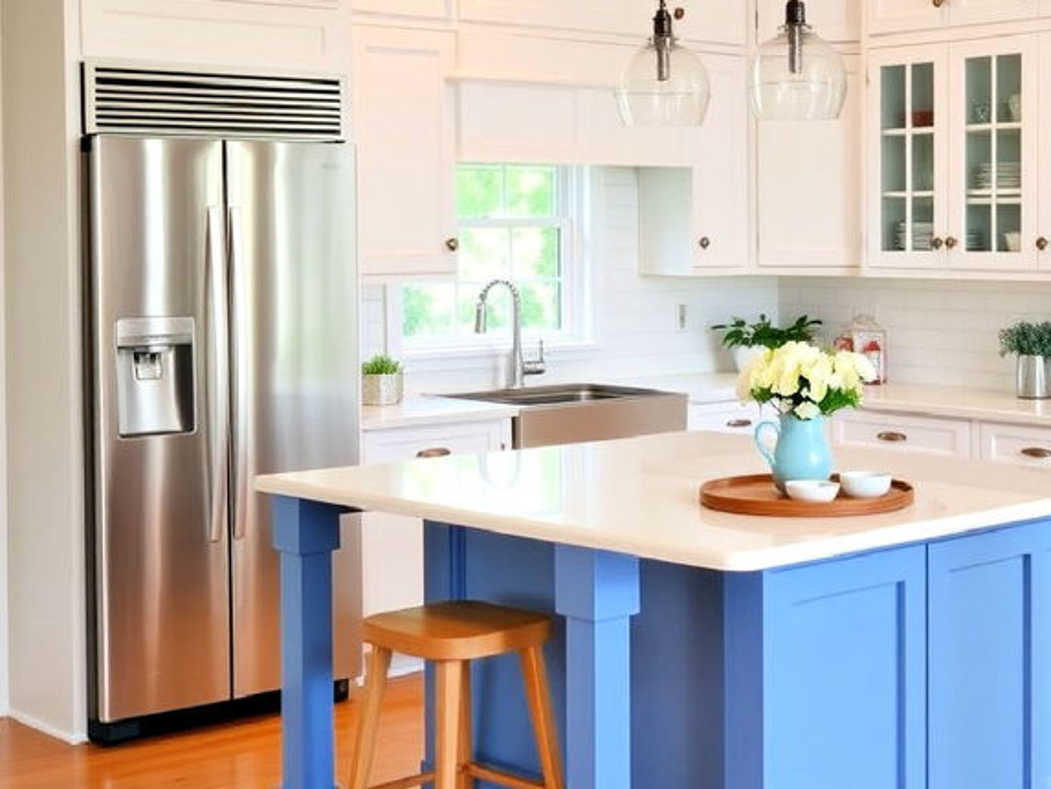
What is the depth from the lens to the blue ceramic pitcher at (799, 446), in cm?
381.6
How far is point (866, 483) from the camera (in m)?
3.79
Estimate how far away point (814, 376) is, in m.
3.79
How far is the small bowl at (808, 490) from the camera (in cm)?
373.0
